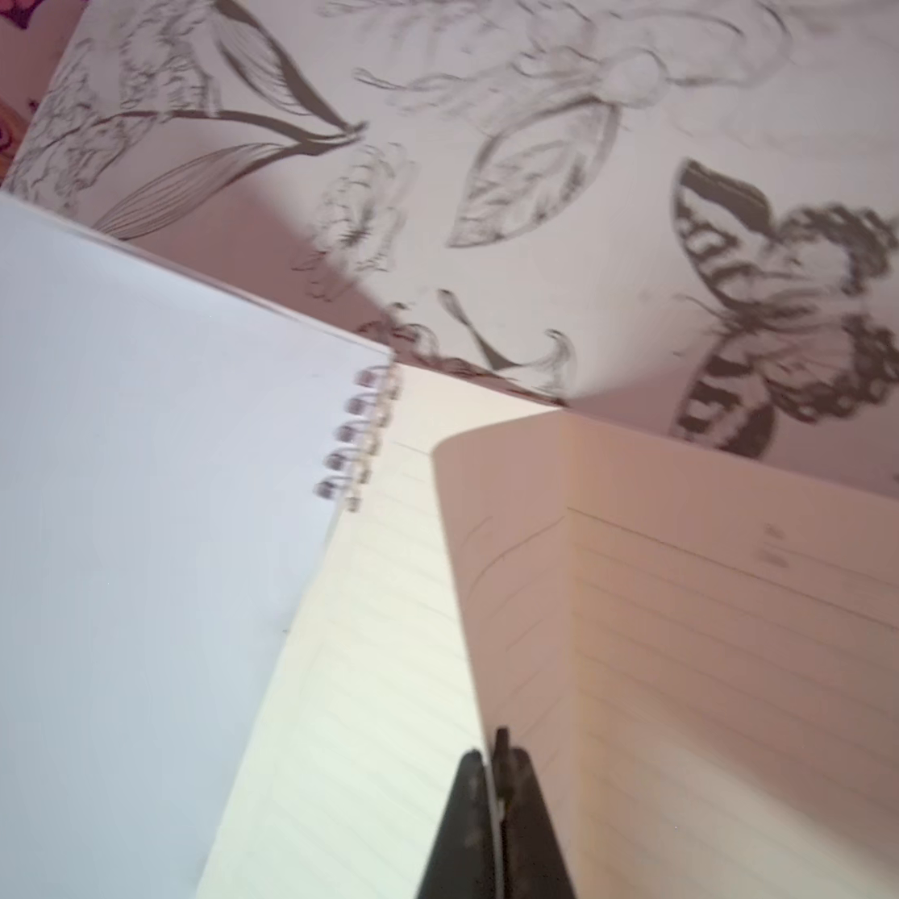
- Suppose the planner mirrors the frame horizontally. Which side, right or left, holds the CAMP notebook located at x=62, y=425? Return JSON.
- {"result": "right"}
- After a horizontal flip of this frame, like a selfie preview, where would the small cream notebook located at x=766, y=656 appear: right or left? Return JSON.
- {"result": "left"}
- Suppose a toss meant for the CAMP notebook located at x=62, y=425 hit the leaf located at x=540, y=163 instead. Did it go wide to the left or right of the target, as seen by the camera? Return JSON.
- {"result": "right"}
